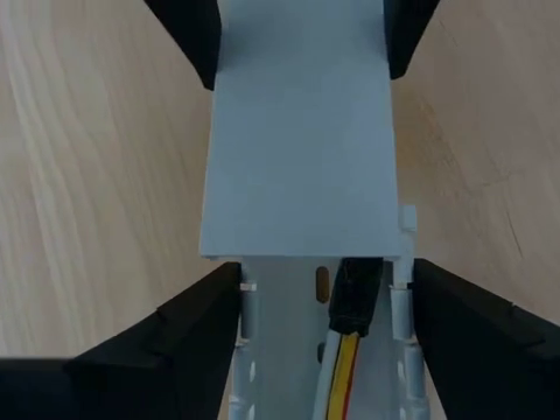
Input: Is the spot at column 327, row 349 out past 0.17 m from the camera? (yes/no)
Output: No
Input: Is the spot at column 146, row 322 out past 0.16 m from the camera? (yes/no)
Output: No
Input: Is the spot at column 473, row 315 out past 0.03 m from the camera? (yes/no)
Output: Yes
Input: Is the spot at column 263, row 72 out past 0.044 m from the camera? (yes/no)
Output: Yes
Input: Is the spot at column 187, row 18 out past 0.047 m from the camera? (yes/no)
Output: Yes
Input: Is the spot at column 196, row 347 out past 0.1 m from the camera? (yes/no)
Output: No
